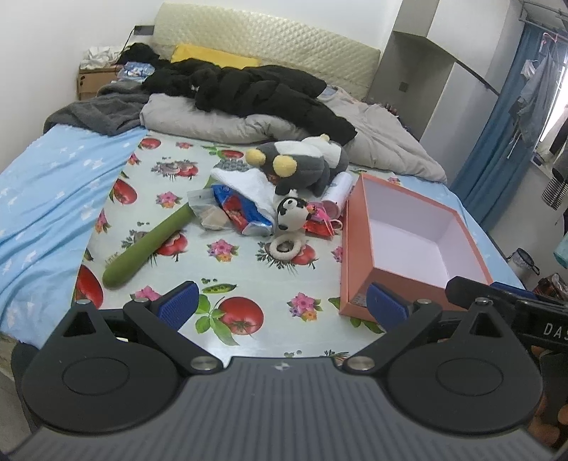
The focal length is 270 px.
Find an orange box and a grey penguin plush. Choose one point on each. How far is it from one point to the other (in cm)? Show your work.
Orange box: pixel (407, 242), depth ~ 65.4 cm
Grey penguin plush: pixel (308, 164), depth ~ 63.3 cm
Gap in the image plane ~ 33.2 cm
Depth gap = 65.4 - 63.3 = 2.1 cm
Total distance = sqrt(gap in the image plane**2 + depth gap**2) = sqrt(33.2**2 + 2.1**2) = 33.3 cm
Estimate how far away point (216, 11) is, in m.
1.468
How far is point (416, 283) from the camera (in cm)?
36.4
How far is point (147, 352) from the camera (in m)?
0.057
